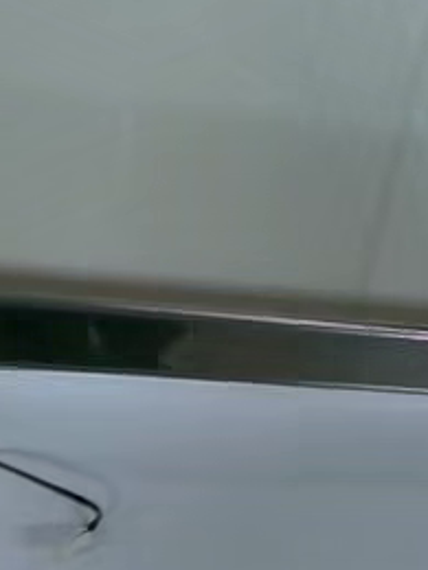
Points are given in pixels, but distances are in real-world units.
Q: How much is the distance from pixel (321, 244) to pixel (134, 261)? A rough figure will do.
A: roughly 4 centimetres
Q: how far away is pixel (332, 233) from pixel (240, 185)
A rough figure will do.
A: Somewhere around 2 centimetres.
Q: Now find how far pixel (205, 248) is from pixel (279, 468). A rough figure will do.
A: approx 5 centimetres
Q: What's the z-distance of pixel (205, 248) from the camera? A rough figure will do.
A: Roughly 17 centimetres.
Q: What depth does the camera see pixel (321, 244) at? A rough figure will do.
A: Depth: 18 centimetres.
